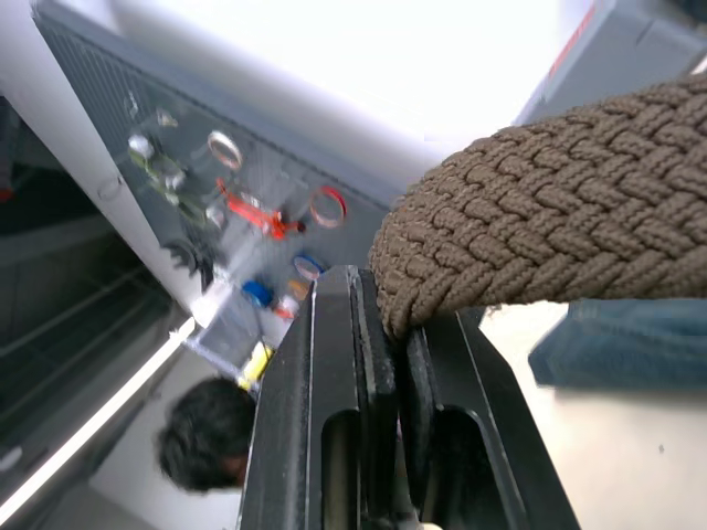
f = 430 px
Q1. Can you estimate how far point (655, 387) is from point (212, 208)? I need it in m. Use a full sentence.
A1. Measured in 3D, the distance from point (212, 208) to point (655, 387) is 1.012 m.

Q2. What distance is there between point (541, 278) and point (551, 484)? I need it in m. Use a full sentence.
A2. The distance of point (541, 278) from point (551, 484) is about 0.026 m.

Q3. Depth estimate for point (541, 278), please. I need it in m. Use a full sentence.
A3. The z-distance from the camera to point (541, 278) is 0.060 m.

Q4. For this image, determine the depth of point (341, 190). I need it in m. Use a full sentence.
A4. From the viewpoint of this photo, point (341, 190) is 0.884 m away.

